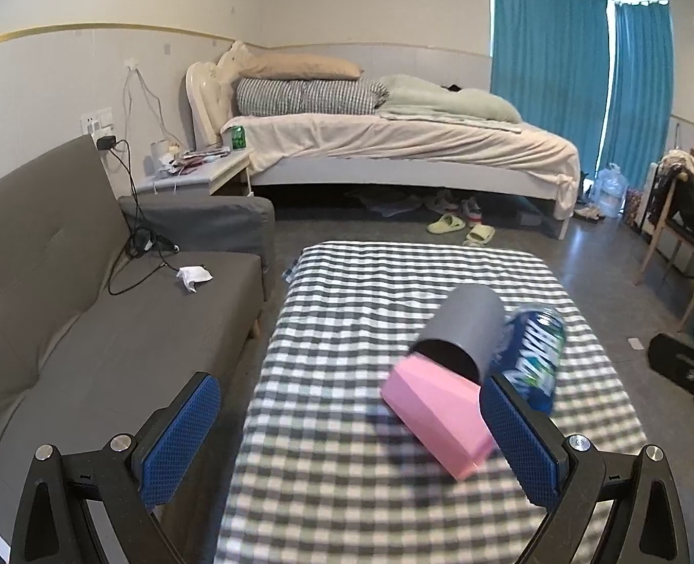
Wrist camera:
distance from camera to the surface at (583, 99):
228 centimeters
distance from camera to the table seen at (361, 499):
19 centimeters
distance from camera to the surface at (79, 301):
64 centimeters
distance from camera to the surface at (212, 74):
137 centimeters
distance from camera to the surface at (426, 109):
171 centimeters
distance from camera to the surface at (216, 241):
89 centimeters
